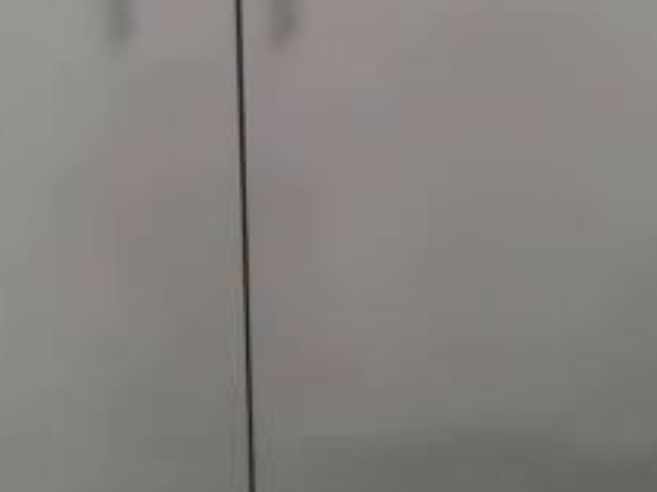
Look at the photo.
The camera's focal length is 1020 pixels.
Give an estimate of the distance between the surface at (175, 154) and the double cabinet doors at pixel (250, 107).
approx. 50 mm
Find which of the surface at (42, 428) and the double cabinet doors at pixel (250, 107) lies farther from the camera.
the surface at (42, 428)
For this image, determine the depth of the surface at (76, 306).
approx. 606 mm
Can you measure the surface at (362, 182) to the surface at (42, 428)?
approx. 281 mm
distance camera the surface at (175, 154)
approx. 547 mm
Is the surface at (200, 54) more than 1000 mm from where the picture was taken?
nope
